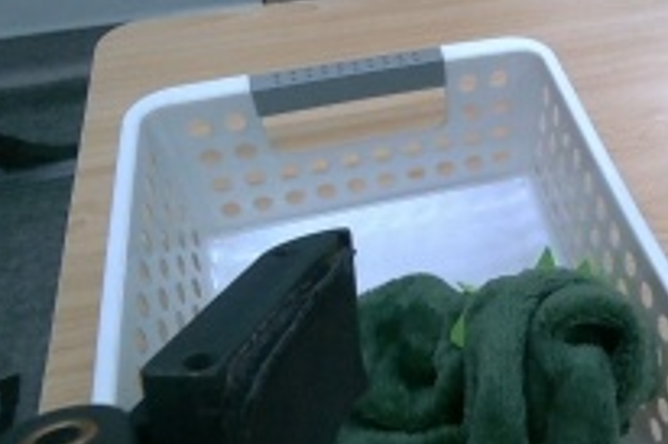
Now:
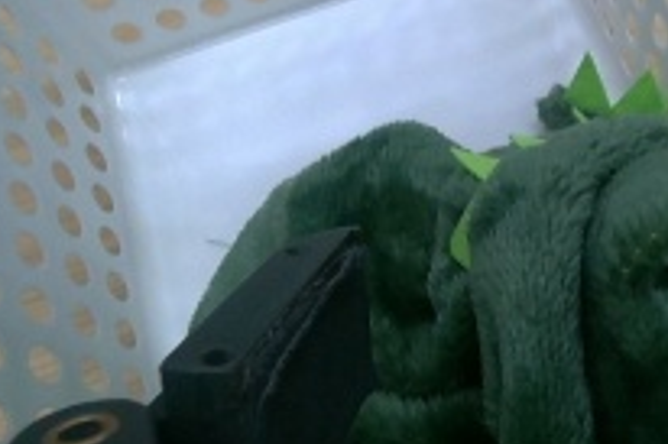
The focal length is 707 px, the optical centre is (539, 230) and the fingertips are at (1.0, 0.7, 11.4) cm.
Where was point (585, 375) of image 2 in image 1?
[523, 389]
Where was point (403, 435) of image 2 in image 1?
out of view
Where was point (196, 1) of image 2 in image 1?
[283, 193]
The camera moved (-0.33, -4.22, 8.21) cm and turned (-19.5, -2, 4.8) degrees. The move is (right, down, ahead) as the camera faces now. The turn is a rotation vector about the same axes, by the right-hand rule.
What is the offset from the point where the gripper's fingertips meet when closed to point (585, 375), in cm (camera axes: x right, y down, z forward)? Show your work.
In image 1: (523, 389)
Lens distortion: small
With the camera's turn undone = (523, 389) rotated by (19.5, 2, -4.8) degrees = (551, 145)
Shift in y = 145 - 375 = -230 px
Pixels from centre = 145 - 230 = -85 px
Depth = (focal length · move down - pixels from centre · move ahead) / shift = (707 · (-4.22) - (-85) · 8.21) / (-230) = (-2983.54 - (-697.85)) / (-230) = -2285.69 / (-230) = 9.9 cm
Right of the camera = (x - centre x) · depth / focal length = (585 - 539) · 9.9 / 707 = 0.6 cm
Down from the camera = (y - centre y) · depth / focal length = (375 - 230) · 9.9 / 707 = 2.0 cm
From the fingertips = (right, down, depth) - fingertips = (0.6, 2.0, 9.9) - (1.0, 0.7, 11.4) = (-0.4, 1.3, -1.5) cm
Between the fingers? yes
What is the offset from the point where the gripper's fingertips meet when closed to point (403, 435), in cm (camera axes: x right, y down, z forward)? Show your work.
In image 1: out of view, so can't triangulate
Estimated depth ≈ 13.2 cm
Right of the camera = (x - centre x) · depth / focal length = (403 - 539) · 13.2 / 707 = -2.5 cm
Down from the camera = (y - centre y) · depth / focal length = (435 - 230) · 13.2 / 707 = 3.8 cm
From the fingertips = (right, down, depth) - fingertips = (-2.5, 3.8, 13.2) - (1.0, 0.7, 11.4) = (-3.5, 3.1, 1.8) cm
Between the fingers? no
